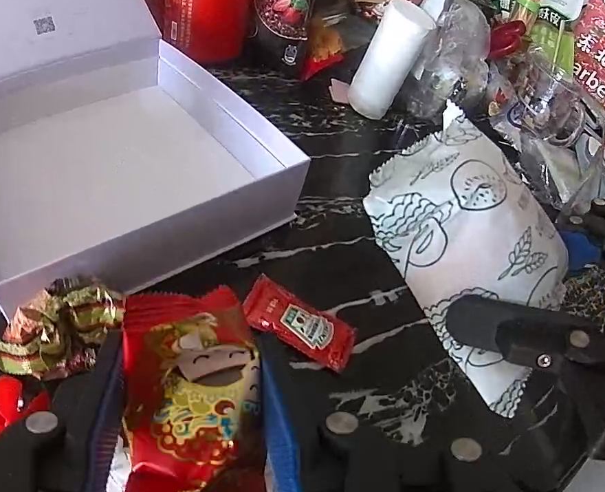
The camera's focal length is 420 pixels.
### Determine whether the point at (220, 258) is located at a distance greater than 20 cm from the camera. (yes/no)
Yes

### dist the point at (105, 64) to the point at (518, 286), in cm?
Around 38.6 cm

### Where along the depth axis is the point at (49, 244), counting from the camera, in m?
Around 0.257 m

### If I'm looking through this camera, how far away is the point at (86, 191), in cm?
Around 29.4 cm

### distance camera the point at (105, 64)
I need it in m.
Around 0.346 m

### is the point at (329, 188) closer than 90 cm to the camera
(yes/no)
Yes

